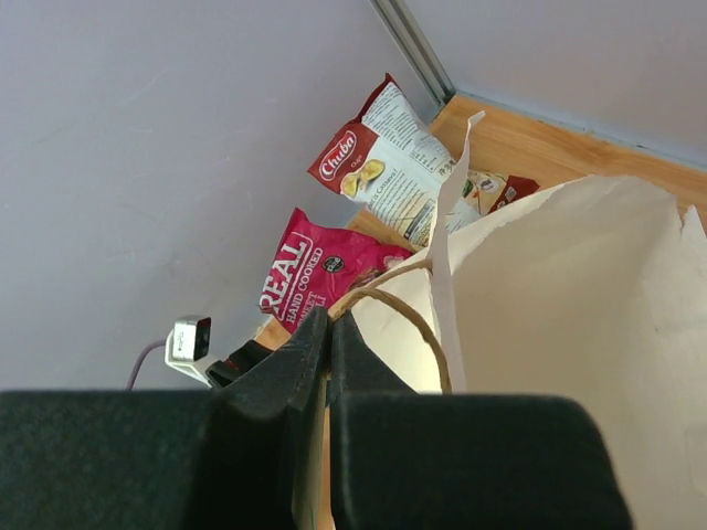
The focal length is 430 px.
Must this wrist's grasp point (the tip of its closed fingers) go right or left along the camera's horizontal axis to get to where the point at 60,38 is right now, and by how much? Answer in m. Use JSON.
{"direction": "left", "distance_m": 0.311}

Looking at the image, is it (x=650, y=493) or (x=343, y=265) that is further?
(x=343, y=265)

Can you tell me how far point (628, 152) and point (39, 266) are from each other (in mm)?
759

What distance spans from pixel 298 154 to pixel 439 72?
0.894 ft

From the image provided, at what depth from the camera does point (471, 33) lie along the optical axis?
0.569m

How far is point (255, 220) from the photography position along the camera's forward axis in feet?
2.302

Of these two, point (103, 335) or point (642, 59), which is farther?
point (103, 335)

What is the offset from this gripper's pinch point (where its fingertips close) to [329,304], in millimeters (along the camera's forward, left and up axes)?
(450, 22, -39)

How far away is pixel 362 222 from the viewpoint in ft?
2.341

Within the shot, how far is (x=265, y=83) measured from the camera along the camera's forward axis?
60.1cm

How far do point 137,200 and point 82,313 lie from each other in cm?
19.5

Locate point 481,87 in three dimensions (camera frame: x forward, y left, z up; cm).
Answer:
(67.3, -20.6, 27.5)

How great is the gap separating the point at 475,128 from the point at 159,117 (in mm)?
452

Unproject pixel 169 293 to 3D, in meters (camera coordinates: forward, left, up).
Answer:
(0.689, 0.291, -0.050)

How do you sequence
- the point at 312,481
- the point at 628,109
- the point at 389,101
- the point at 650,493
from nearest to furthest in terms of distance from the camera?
the point at 312,481 → the point at 650,493 → the point at 628,109 → the point at 389,101

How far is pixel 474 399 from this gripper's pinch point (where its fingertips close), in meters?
0.117

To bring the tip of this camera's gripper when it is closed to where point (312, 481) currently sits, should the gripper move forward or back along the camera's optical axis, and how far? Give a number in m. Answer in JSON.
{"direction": "back", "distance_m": 0.079}

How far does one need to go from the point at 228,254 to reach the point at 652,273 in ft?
1.883

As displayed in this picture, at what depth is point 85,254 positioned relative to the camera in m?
0.592

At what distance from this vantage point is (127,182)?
57.4 cm

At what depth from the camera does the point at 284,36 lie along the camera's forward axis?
0.583 metres

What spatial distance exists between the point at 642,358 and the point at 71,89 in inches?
25.43

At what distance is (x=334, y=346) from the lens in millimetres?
108

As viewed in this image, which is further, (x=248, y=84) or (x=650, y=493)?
(x=248, y=84)

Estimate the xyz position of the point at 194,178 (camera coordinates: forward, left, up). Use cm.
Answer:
(61.7, 22.4, 12.1)

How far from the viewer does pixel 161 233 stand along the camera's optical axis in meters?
0.633

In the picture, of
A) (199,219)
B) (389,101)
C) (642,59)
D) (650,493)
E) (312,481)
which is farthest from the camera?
(199,219)
